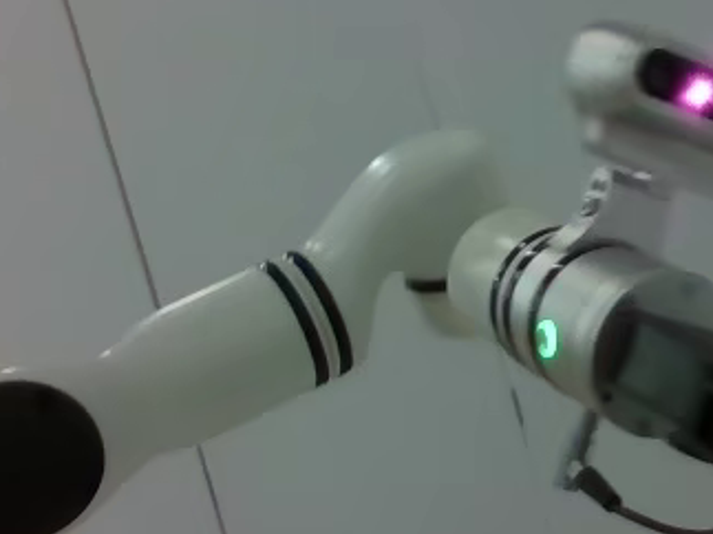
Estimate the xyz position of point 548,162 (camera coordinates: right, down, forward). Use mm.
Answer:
(237, -131, 1645)

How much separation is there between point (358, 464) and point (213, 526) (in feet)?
0.65

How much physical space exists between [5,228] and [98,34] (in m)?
0.27

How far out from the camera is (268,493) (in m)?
1.68

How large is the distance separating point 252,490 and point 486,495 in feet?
0.96

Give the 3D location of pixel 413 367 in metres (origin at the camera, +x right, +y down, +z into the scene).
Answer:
(0.071, 0.125, 1.655)

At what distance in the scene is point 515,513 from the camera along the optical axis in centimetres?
163.6

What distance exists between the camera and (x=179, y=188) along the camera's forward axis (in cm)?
171.2

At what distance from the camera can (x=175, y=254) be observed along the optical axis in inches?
67.36

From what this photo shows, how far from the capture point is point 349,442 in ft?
5.46

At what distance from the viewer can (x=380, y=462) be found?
165.9 cm

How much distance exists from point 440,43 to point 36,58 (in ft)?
1.66

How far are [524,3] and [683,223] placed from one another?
335 mm

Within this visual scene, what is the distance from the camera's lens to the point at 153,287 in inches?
67.23

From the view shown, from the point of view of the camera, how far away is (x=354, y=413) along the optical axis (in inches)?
65.55

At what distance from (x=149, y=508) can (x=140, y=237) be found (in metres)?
0.34

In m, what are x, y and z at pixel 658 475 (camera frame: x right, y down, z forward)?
(0.373, 0.258, 1.619)

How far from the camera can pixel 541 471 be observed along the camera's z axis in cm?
163.3
